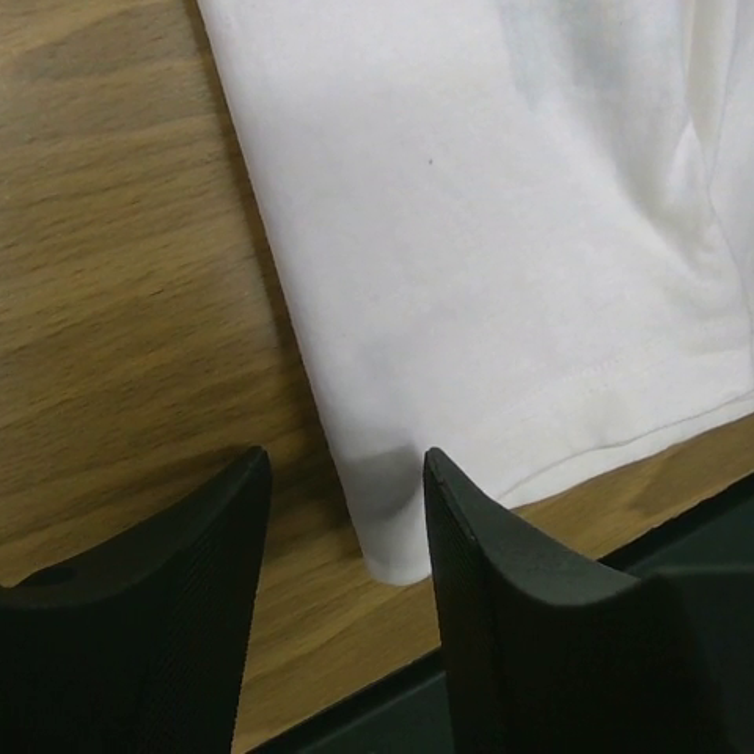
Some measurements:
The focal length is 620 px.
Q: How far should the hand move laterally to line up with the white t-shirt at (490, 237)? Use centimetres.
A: right 3.7
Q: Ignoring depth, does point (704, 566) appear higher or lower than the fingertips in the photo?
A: lower
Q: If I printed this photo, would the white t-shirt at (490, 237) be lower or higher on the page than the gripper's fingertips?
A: higher
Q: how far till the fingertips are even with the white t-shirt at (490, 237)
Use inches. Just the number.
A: 1.8
